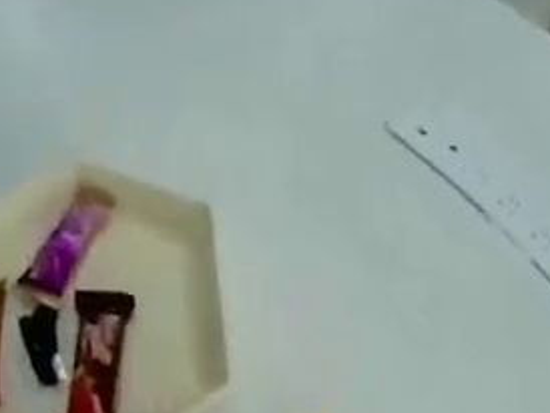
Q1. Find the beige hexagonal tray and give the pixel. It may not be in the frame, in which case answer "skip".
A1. (161, 239)

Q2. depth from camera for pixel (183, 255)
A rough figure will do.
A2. 27 centimetres.

